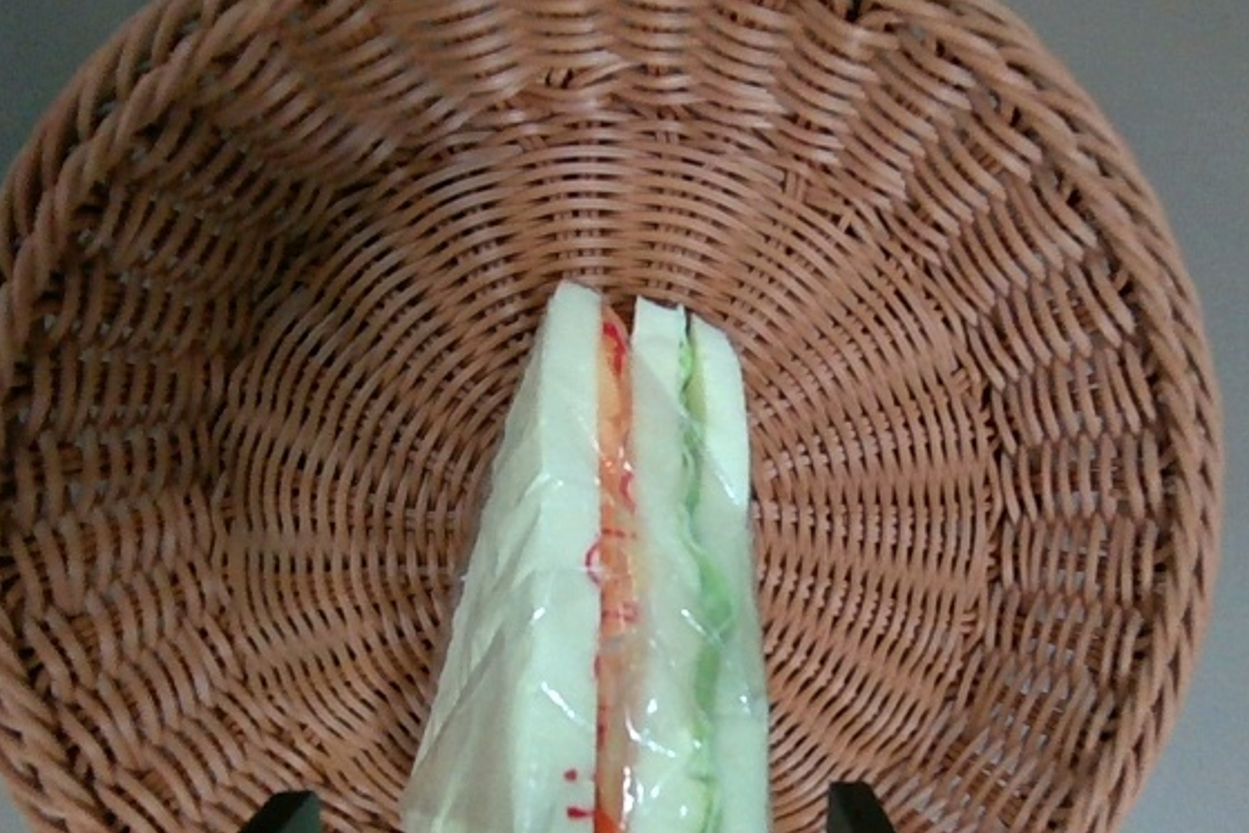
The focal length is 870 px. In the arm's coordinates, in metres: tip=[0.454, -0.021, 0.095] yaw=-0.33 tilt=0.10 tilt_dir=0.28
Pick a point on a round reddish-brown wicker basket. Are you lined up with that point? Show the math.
Round reddish-brown wicker basket: pixel (984, 293)
Going straight down, the gripper lands at: (634, 782)
Gap right in the image ≈ 0.096 m
Gap up in the image ≈ 0.100 m
Image right, in the arm's axes = (cos(yaw), sin(yaw)) = (cos(-0.33), sin(-0.33)) = (0.946, -0.324)
Image up, in the arm's axes = (-sin(yaw), cos(yaw)) = (0.324, 0.946)
Move = gap right × image right + gap up × image up = 0.096 × (0.946, -0.324) + 0.100 × (0.324, 0.946) = (0.123, 0.063) m
Goal = tip + move = (0.454, -0.021) + (0.123, 0.063) = (0.577, 0.042) m
Distance to move = √(0.123² + 0.063²) = 0.138 m
Lined up (within 0.02 m)? 0.138 ≥ 0.02, so no
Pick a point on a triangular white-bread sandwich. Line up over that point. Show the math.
Triangular white-bread sandwich: pixel (615, 671)
Going straight down, the gripper lands at: (634, 782)
Gap right in the image ≈ -0.003 m
Gap up in the image ≈ 0.023 m
Image right, in the arm's axes = (cos(yaw), sin(yaw)) = (cos(-0.33), sin(-0.33)) = (0.946, -0.324)
Image up, in the arm's axes = (-sin(yaw), cos(yaw)) = (0.324, 0.946)
Move = gap right × image right + gap up × image up = -0.003 × (0.946, -0.324) + 0.023 × (0.324, 0.946) = (0.005, 0.023) m
Goal = tip + move = (0.454, -0.021) + (0.005, 0.023) = (0.459, 0.002) m
Distance to move = √(0.005² + 0.023²) = 0.024 m
Lined up before moving (within 0.02 m)? 0.024 ≥ 0.02, so no
